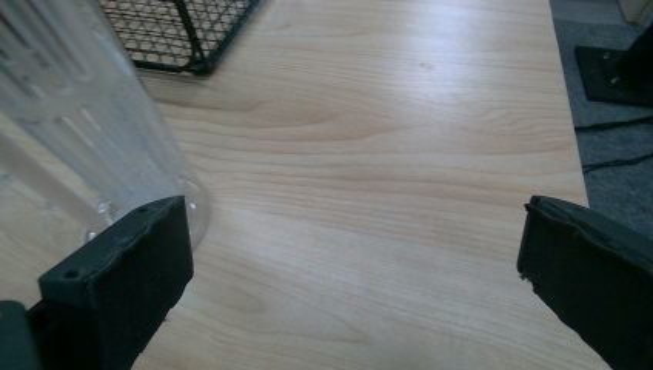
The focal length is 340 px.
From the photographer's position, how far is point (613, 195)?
966mm

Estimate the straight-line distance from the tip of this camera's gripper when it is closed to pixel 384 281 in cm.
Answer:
6.5

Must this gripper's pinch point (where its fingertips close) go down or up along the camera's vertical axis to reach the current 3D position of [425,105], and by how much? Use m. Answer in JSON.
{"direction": "up", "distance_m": 0.060}

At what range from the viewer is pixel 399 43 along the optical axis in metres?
0.267

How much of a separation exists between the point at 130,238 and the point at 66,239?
0.522 feet

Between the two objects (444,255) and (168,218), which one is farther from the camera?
(444,255)

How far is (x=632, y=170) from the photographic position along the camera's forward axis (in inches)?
39.71

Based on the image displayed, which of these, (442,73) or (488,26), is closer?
(442,73)

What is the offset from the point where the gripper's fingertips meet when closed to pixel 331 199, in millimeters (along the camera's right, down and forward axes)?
(-5, 2, 76)

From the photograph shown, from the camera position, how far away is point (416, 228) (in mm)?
175

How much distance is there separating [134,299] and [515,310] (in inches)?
6.03

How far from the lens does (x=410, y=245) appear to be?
170 mm

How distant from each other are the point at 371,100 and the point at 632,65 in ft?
4.780

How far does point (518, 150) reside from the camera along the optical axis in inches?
7.92

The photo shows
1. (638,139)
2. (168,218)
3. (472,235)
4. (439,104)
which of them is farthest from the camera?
(638,139)

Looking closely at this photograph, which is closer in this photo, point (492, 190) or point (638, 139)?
point (492, 190)

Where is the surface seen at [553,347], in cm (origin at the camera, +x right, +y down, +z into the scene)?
(9.6, 6.9, 14.0)

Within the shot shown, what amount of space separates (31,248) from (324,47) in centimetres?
23.3

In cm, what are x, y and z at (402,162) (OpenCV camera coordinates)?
(4.6, -1.3, 20.0)

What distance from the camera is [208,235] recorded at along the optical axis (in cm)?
17.9

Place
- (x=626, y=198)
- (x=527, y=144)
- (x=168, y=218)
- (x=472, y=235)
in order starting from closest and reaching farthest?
(x=168, y=218)
(x=472, y=235)
(x=527, y=144)
(x=626, y=198)

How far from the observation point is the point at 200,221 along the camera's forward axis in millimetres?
180

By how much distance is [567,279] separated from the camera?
70 millimetres

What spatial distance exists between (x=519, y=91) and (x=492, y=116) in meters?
0.034

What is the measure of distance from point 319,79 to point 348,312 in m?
0.166

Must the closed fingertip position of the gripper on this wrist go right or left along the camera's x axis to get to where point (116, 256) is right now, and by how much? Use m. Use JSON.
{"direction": "left", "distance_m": 0.046}

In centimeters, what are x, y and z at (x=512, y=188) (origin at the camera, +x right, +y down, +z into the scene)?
(10.4, 0.2, 18.6)
